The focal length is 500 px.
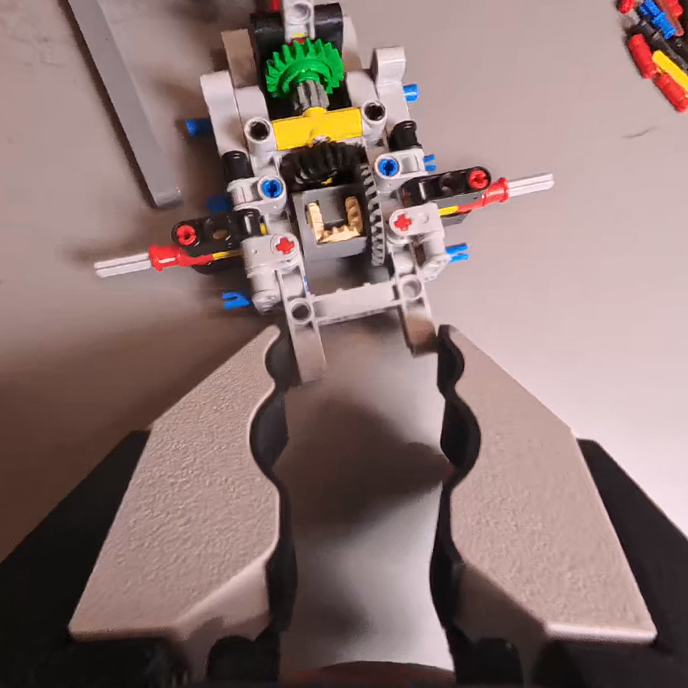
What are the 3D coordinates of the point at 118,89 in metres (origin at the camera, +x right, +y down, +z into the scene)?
(-0.066, -0.074, 0.159)

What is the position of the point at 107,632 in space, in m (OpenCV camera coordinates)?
(-0.029, 0.036, 0.061)

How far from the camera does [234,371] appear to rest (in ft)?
0.365

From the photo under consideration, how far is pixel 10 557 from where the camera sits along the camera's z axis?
2.80 inches

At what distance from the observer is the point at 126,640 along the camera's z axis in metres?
0.060

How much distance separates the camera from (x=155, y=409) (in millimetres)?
150

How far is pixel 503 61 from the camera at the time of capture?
0.182 metres

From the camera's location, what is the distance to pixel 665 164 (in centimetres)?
18.2

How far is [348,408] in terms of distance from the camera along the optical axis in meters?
0.156

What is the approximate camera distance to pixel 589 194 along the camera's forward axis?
0.581 feet

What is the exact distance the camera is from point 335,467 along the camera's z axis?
0.152 metres

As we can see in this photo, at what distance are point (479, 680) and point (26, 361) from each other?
0.145 meters

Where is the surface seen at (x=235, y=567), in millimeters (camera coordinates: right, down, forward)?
(-15, 31, 68)
